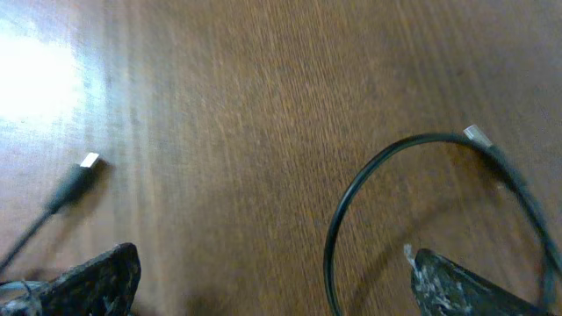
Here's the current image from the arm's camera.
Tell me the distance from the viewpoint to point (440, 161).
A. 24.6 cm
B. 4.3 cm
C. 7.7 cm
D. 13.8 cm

D

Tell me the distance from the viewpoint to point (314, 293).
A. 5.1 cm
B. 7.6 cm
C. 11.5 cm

C

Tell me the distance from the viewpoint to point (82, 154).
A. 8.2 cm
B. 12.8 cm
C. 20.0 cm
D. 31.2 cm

B

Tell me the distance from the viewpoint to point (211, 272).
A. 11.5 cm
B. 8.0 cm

A

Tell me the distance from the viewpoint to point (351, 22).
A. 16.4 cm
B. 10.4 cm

A

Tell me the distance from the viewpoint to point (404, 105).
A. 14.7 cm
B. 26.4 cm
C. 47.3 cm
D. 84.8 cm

A

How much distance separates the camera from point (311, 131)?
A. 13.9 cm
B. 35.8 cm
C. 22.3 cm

A

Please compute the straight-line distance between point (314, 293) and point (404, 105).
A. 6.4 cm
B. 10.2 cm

B

